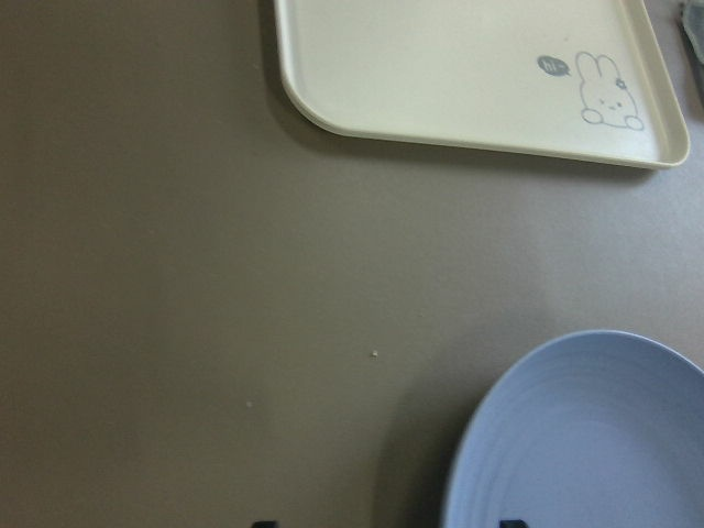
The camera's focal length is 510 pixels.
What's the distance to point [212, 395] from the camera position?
The camera is 22.3 centimetres from point [212, 395].
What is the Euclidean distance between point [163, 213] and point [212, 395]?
roughly 8.7 centimetres
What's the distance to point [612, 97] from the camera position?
It's 37.9 centimetres away.
